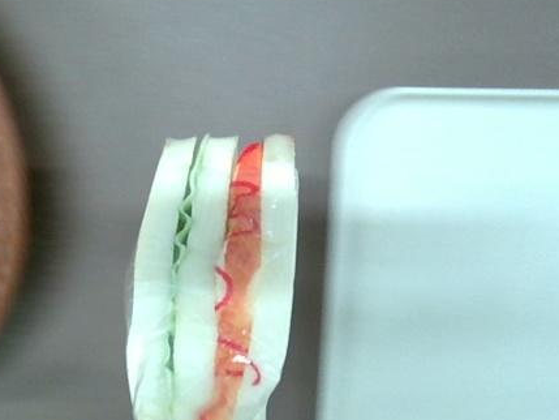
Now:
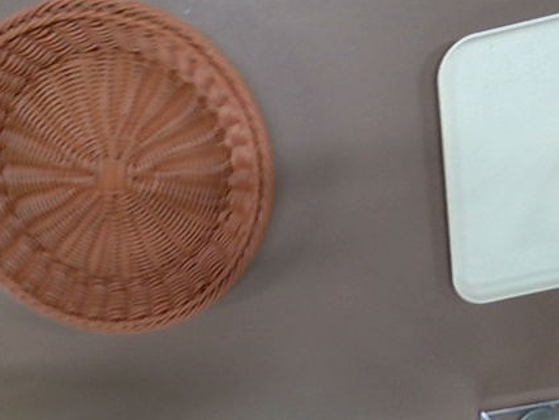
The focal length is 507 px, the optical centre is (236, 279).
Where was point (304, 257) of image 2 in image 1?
[96, 365]
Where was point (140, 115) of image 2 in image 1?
out of view
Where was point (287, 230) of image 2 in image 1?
[74, 318]
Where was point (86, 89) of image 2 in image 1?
out of view
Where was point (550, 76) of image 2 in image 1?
[511, 185]
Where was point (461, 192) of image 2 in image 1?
[348, 327]
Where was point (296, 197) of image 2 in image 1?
[94, 273]
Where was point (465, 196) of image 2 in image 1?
[353, 334]
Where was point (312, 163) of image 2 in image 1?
[124, 228]
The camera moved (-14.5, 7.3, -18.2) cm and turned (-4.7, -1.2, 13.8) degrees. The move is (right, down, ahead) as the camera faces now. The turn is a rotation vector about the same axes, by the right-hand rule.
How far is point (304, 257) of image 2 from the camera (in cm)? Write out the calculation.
Match in image 1: (96, 365)
Lens distortion: small
Without the rotation = (96, 365) rotated by (4.7, 1.2, -13.8) degrees = (128, 352)
Disparity in x = 128 - 304 = -176 px
Pixels from centre = 128 - 236 = -108 px
Depth = (focal length · move right - pixels from centre · move ahead) / disparity = (507 · (-14.5) - (-108) · (-18.2)) / (-176) = (-7351.5 - 1965.6) / (-176) = -9317.1 / (-176) = 52.9 cm
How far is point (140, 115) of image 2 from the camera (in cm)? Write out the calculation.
Match in image 1: out of view, so can't triangulate
Estimated depth ≈ 46.1 cm
